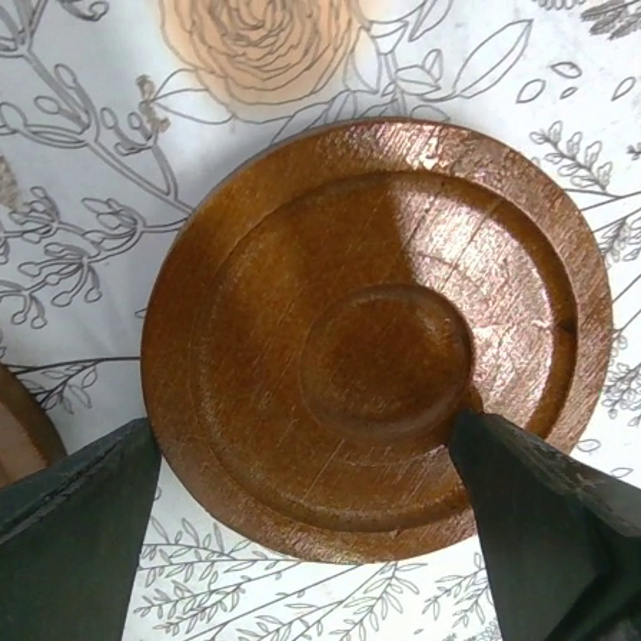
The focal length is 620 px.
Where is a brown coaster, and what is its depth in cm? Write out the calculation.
Location: (379, 296)
Edges: (193, 494), (549, 180)
Size in the image = sqrt((549 - 193)**2 + (494 - 180)**2) = 475 px
Physical size ~ 10.6 cm
Depth = focal length * physical size / size in the image = 620 * 10.6 / 475 = 13.8 cm
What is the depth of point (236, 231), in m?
0.125
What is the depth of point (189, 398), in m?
0.137
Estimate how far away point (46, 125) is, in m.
0.123
